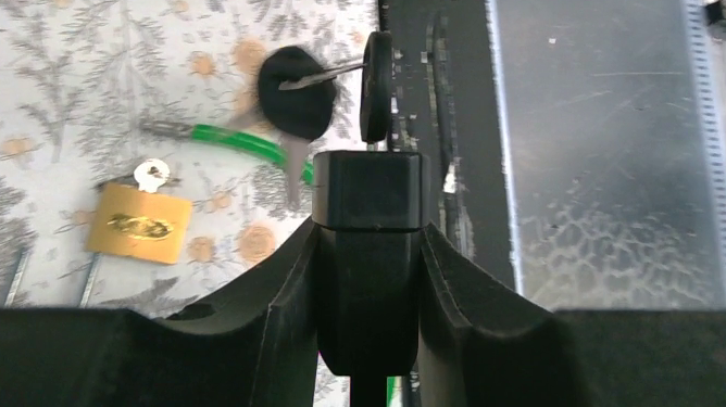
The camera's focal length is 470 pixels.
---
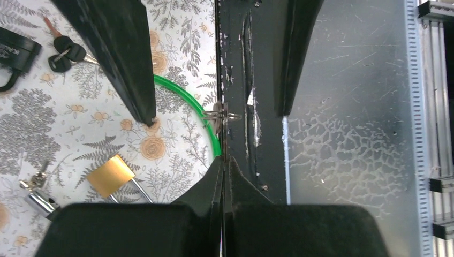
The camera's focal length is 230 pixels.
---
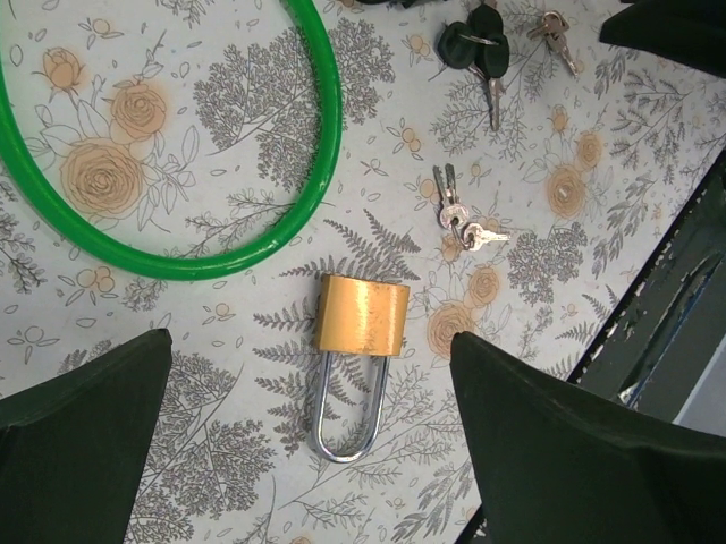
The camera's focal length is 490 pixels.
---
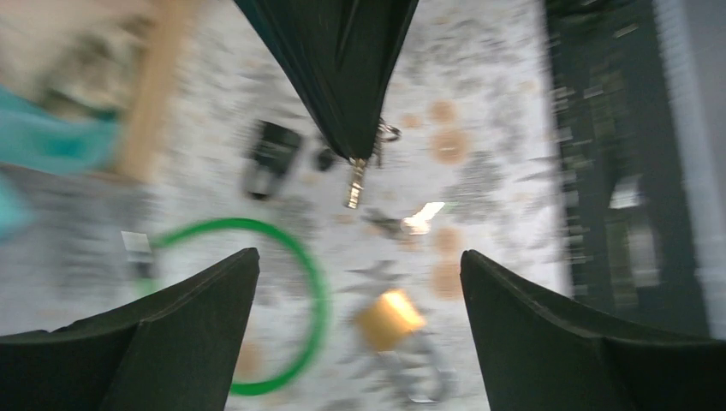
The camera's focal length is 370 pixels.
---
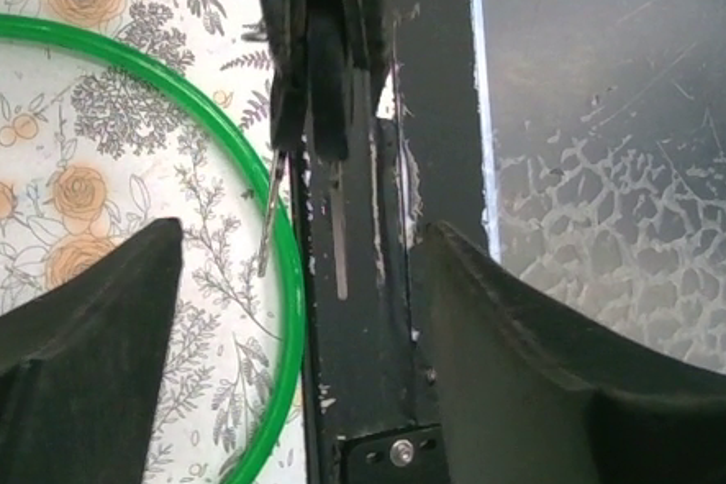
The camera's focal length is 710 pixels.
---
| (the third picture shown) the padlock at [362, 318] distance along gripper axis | 8.7 centimetres. |
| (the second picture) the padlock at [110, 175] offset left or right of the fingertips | 18.0 centimetres left. |
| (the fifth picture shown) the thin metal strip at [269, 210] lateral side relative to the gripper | Left. |
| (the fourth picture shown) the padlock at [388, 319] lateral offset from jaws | 2.6 centimetres right. |
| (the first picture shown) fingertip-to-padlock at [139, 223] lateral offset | 15.6 centimetres left. |
